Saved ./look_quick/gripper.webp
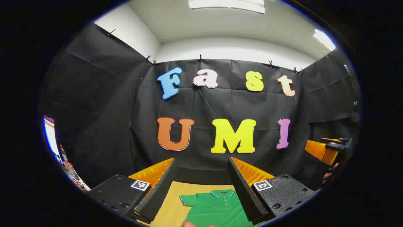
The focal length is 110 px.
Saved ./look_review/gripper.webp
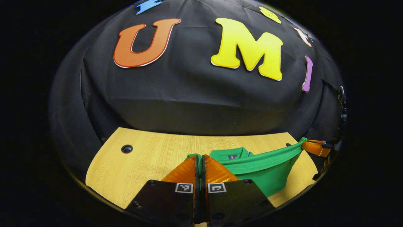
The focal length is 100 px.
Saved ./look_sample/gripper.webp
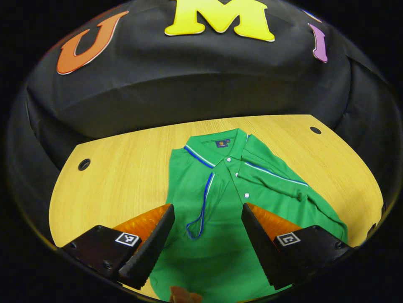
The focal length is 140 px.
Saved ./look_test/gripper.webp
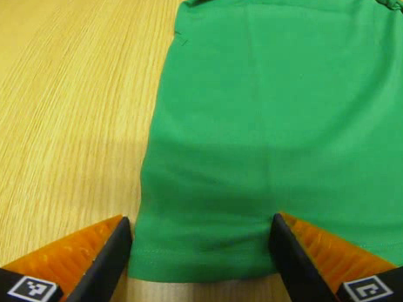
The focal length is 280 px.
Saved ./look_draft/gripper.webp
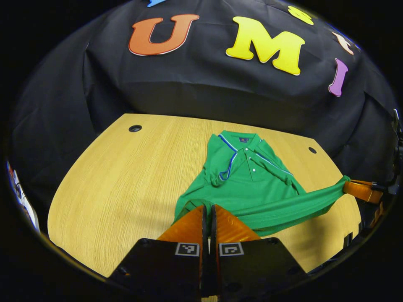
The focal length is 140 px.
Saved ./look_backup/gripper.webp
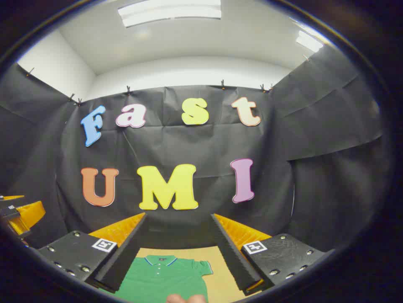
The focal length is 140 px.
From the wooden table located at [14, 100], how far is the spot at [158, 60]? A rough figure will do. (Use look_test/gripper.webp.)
0.13 metres

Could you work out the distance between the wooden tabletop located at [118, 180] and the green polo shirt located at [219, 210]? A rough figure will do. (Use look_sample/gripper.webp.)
0.21 metres

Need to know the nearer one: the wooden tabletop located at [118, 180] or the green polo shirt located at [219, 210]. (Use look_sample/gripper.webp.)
the green polo shirt

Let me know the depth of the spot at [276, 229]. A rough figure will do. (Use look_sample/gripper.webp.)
0.08 metres

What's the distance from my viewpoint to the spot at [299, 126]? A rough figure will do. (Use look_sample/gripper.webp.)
0.38 metres

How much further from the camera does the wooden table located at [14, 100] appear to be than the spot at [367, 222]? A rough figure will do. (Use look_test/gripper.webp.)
0.05 metres

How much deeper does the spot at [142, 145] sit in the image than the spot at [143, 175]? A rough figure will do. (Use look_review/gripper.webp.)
0.12 metres

